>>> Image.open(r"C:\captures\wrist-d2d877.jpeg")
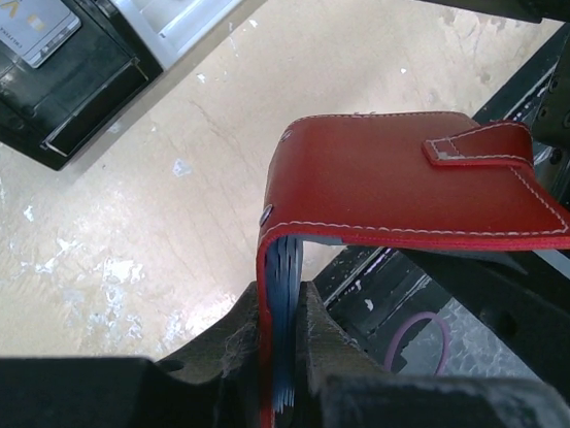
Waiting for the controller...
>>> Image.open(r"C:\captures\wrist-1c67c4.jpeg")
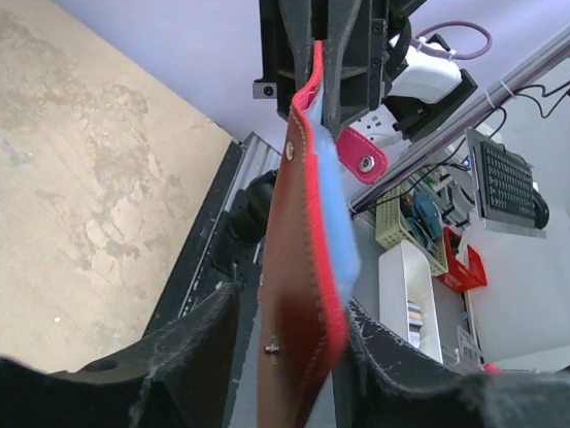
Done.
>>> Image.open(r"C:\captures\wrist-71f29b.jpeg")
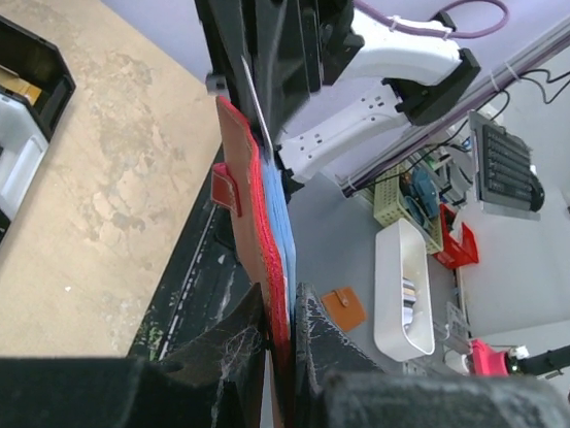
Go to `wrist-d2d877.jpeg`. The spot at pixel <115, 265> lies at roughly 38 centimeters from the camera.
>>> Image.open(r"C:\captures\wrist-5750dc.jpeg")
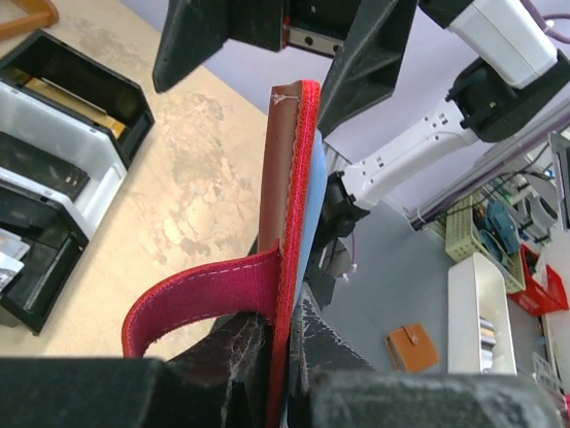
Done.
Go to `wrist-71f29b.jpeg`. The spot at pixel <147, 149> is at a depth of 67 centimeters.
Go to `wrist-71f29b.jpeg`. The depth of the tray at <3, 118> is 48 centimeters.
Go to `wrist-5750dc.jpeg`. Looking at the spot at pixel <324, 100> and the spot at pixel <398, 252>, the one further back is the spot at pixel <398, 252>.
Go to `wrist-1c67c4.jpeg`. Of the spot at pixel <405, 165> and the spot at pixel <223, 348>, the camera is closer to the spot at pixel <223, 348>.
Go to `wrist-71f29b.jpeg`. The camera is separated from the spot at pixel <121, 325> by 51 centimeters.
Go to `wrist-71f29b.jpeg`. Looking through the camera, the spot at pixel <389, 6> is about 73 centimeters away.
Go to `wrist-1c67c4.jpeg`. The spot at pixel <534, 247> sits 280 centimeters from the camera.
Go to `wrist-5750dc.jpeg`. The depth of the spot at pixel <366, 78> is 23 centimeters.
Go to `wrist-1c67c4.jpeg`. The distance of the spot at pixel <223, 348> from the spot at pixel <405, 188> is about 114 centimeters.
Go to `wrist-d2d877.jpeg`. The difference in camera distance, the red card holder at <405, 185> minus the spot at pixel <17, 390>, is 8 centimeters.
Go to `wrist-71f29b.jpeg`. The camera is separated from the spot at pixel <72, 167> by 57 centimeters.
